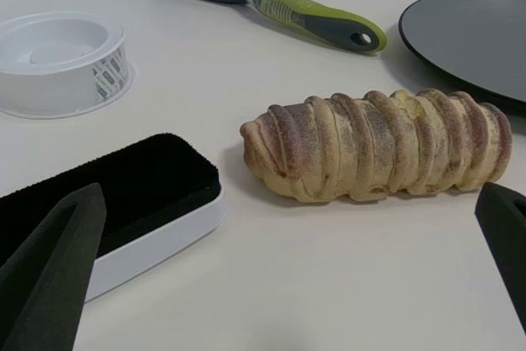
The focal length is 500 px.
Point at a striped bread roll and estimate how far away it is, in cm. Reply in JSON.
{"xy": [421, 144], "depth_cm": 25.6}
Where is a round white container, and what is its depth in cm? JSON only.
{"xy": [63, 81], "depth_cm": 32.0}
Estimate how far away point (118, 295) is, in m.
0.223
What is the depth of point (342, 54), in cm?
41.2
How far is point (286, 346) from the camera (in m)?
0.205
